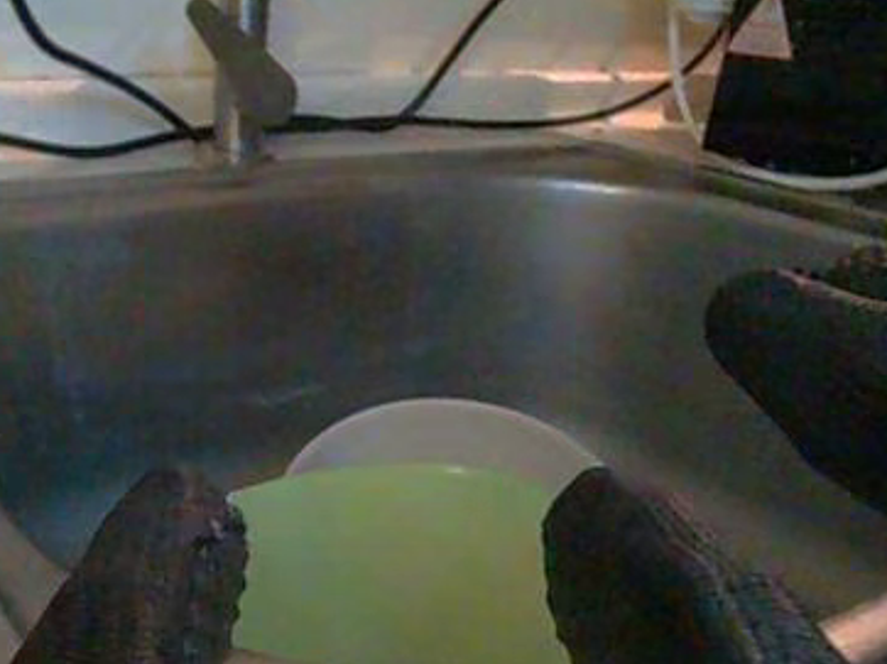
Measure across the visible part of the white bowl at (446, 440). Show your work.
Physical size ≈ 12.6 cm
Edge pixels: (321, 433), (581, 448)
Apparent size = sqrt((581 - 321)^2 + (448 - 433)^2) = 260 px
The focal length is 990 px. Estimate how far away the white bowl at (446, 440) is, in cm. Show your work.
Distance from the camera = focal length * physical size / apparent size = 990 * 12.6 / 260 = 48.0 cm
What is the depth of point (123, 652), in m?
0.073
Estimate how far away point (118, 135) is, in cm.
52.7
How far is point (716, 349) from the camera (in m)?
0.171
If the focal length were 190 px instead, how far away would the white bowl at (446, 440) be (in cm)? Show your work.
Distance from the camera = focal length * physical size / apparent size = 190 * 12.6 / 260 = 9.2 cm
